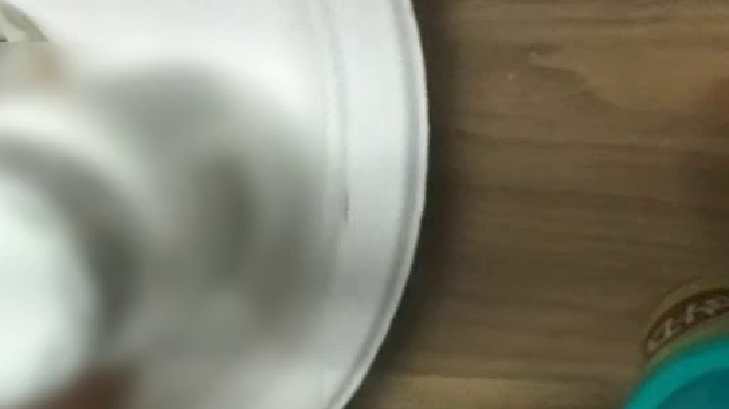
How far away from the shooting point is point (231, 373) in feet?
0.766

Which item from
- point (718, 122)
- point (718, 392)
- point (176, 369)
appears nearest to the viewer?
point (718, 392)

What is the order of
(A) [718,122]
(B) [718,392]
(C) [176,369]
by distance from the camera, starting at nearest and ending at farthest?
(B) [718,392] < (A) [718,122] < (C) [176,369]

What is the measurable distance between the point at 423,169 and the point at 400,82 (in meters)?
0.018

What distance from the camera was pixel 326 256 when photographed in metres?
0.215

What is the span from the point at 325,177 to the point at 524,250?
0.151ft

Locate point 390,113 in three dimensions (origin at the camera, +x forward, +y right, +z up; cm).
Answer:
(19.9, 0.6, 1.8)

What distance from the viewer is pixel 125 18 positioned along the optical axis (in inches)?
8.91

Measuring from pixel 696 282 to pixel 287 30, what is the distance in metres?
0.102

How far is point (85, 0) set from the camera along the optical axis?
0.227m

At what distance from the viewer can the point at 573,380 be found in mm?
224

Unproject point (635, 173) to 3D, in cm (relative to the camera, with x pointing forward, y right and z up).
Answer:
(20.8, 5.8, 0.7)

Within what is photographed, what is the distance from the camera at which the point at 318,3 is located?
0.660ft

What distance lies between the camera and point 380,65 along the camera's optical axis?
198mm

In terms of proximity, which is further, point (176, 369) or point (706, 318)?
point (176, 369)

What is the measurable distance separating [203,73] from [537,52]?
0.234ft

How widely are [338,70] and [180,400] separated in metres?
0.090

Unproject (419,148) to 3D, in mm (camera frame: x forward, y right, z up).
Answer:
(200, 11, 11)

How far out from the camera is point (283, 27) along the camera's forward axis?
21.7cm

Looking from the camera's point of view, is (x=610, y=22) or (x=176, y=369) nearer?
(x=610, y=22)

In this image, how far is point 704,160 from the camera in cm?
20.4

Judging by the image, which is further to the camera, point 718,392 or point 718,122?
point 718,122

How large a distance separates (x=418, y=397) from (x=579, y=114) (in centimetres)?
7.8
